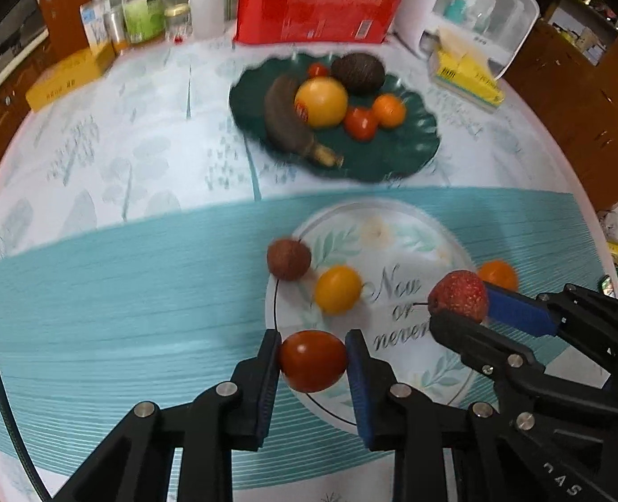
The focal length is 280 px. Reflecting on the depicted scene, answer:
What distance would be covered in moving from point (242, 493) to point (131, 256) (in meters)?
0.208

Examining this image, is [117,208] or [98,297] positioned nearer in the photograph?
[98,297]

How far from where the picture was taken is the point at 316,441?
0.162 m

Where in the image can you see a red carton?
(317, 4)

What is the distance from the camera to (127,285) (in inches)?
7.38

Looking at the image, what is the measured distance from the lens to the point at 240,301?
0.646ft

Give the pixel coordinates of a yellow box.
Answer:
(66, 80)

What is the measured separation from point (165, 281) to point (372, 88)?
12.08 inches

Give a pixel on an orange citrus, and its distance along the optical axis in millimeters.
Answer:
(388, 110), 266 millimeters

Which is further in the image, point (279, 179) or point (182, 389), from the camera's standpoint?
point (279, 179)

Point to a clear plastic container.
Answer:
(484, 11)

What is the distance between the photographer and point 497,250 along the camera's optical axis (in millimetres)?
252

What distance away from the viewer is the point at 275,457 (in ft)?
0.503

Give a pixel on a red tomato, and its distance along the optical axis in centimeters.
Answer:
(312,360), 10.3 centimeters

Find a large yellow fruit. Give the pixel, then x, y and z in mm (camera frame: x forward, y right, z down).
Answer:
[321,102], at (238, 12, -144)

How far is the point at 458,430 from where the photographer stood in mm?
58

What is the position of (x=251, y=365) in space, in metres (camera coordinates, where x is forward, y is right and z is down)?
(0.093, -0.021, 0.042)

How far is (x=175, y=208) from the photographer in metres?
0.220

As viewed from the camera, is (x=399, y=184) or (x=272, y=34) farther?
(x=272, y=34)

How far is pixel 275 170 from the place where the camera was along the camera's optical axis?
0.249 m

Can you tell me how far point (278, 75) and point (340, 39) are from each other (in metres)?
0.204

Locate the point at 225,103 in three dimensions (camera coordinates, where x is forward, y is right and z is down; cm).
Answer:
(28.4, -9.9, -17.6)

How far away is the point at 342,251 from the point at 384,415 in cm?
16.3
